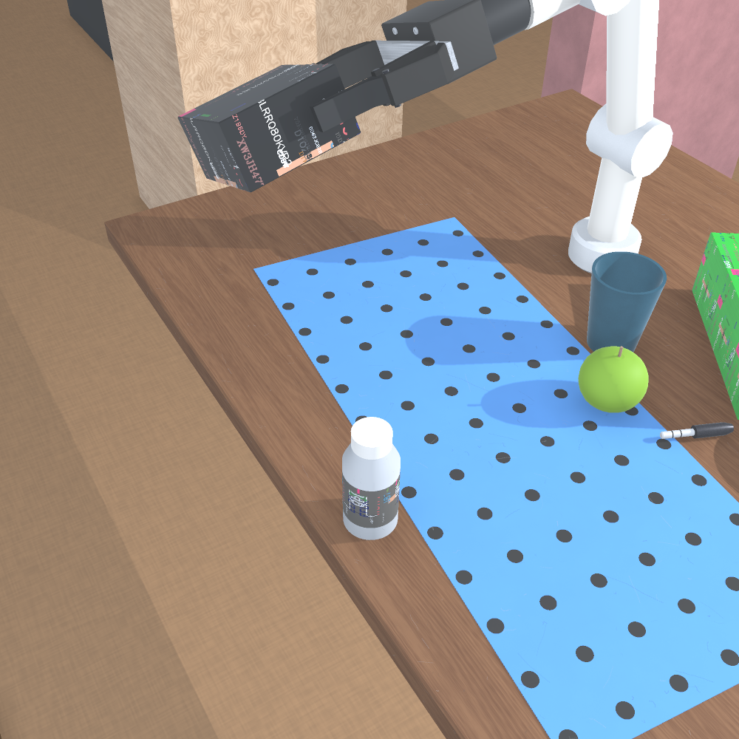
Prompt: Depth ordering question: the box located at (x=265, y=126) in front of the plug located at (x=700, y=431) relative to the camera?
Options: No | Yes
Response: Yes

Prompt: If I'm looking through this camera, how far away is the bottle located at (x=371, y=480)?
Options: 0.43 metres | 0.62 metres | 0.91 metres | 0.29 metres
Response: 0.62 metres

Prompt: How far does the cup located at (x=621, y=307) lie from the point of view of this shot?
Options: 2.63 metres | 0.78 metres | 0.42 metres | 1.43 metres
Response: 0.78 metres

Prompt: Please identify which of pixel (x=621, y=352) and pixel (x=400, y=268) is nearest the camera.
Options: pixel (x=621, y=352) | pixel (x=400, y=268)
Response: pixel (x=621, y=352)

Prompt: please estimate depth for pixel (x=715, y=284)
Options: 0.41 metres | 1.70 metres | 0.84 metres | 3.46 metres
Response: 0.84 metres

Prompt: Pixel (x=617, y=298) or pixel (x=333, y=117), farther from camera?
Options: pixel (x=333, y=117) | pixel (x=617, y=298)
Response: pixel (x=617, y=298)

